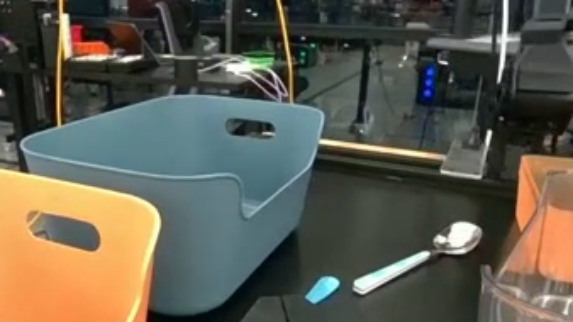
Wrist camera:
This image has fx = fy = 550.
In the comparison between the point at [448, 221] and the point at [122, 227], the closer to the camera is the point at [122, 227].
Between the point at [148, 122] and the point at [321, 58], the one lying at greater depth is the point at [321, 58].
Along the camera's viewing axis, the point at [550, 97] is 66 centimeters out.
